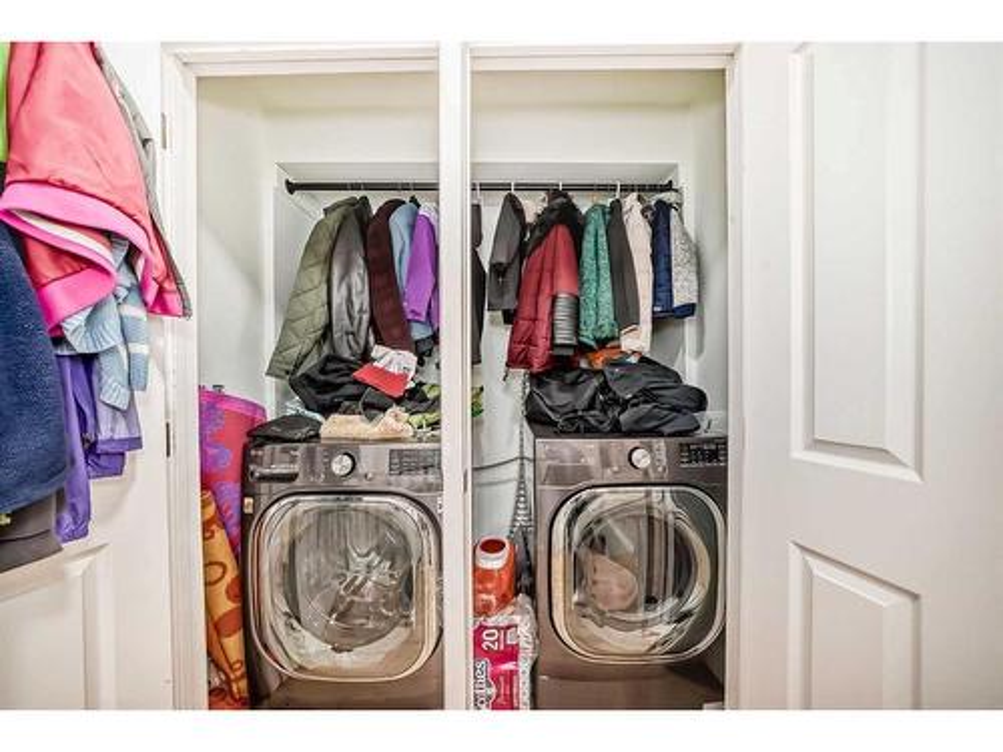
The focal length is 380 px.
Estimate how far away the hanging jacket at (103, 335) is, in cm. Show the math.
Endpoints: (117, 239), (116, 409)
Physical size ≈ 29.4 cm
Size in the image = √((117 - 116)² + (409 - 239)²) = 170 px
Depth = focal length × physical size / size in the image = 380 × 29.4 / 170 = 65.7 cm
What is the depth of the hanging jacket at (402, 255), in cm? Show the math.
Endpoints: (416, 204), (401, 298)
Physical size ≈ 34.6 cm
Size in the image = √((416 - 401)² + (298 - 204)²) = 95 px
Depth = focal length × physical size / size in the image = 380 × 34.6 / 95 = 138.4 cm
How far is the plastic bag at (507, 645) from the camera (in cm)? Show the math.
Endpoints: (520, 594), (520, 710)
Physical size ≈ 32.6 cm
Size in the image = 710 - 594 = 116 px
Depth = focal length × physical size / size in the image = 380 × 32.6 / 116 = 106.8 cm
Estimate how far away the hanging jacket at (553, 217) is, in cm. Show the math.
Endpoints: (566, 192), (526, 257)
Physical size ≈ 29.2 cm
Size in the image = √((566 - 526)² + (257 - 192)²) = 76 px
Depth = focal length × physical size / size in the image = 380 × 29.2 / 76 = 146.0 cm
